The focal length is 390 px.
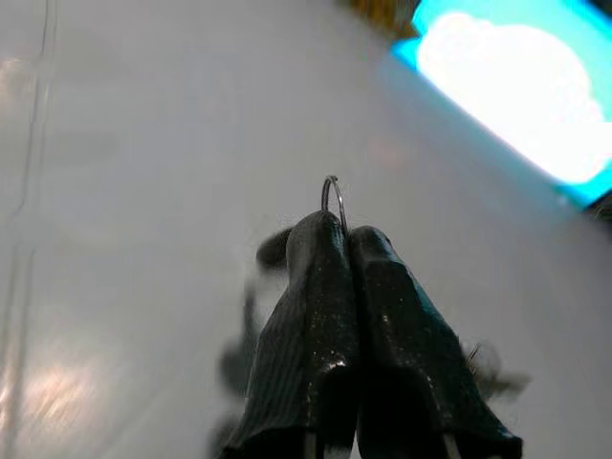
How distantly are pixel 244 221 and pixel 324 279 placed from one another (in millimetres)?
141

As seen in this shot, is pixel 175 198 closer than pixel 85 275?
No

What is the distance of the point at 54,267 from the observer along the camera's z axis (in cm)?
14.1

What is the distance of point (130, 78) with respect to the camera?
0.755ft

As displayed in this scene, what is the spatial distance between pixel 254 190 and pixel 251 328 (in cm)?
8.6

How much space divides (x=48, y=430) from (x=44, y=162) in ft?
0.357

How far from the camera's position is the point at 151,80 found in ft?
0.789

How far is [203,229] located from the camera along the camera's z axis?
0.611 ft

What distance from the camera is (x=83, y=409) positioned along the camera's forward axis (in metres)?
0.119

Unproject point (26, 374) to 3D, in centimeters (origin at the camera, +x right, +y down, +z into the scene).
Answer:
(-8.5, 4.5, 11.7)

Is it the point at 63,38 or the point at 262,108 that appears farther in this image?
the point at 262,108

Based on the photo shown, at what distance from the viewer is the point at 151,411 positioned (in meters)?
0.127

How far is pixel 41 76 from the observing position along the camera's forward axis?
0.196 metres

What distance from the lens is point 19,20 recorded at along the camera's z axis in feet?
0.702

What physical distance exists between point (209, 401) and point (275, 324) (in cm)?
9.3

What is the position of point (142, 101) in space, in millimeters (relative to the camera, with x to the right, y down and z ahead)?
(-94, -72, 223)
